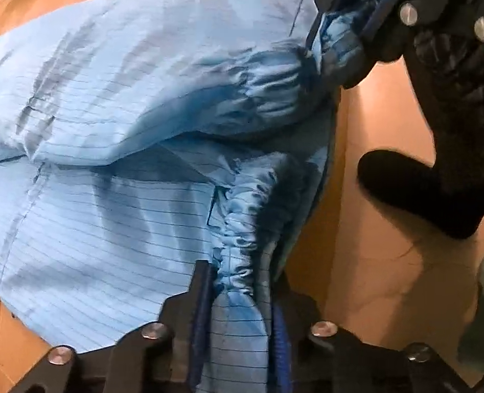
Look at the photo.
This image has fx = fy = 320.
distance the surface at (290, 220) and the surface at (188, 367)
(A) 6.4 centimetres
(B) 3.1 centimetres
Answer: A
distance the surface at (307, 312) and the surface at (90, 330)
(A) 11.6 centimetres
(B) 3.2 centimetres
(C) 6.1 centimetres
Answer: A
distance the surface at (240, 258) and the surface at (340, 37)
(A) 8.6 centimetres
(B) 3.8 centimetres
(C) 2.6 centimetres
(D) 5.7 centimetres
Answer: A
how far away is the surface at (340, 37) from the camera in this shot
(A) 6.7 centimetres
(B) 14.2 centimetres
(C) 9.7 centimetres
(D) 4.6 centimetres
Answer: C
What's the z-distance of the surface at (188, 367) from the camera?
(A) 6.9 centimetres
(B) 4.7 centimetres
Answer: A
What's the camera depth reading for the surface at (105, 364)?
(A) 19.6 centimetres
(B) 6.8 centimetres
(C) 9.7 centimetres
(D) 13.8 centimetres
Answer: B
